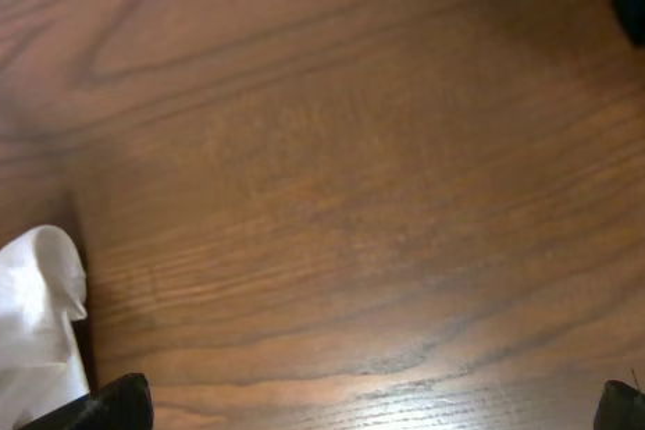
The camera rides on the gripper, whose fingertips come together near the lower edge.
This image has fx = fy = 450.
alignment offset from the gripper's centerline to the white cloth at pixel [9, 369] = Left by 23.9 cm and down by 12.2 cm
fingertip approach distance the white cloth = 15.9 cm
